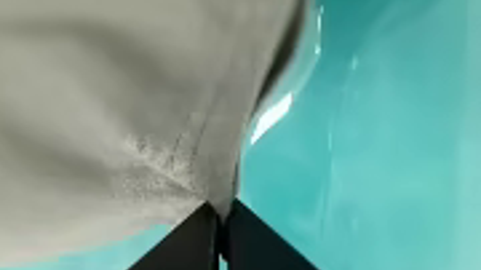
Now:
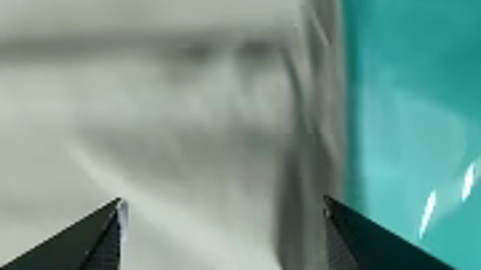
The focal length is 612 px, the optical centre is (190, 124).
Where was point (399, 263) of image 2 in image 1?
on the gripper
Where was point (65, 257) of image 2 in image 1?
on the gripper
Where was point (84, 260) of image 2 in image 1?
on the gripper
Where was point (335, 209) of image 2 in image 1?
on the gripper
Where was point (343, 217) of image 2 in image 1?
on the gripper
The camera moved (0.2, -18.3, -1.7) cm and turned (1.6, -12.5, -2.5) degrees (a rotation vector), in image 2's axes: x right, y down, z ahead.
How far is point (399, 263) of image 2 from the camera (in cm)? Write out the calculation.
In image 1: it moves with the camera, so can't triangulate
Depth by eye ≈ 12.2 cm
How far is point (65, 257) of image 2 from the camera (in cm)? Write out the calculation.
In image 1: it moves with the camera, so can't triangulate
Depth by eye ≈ 12.8 cm
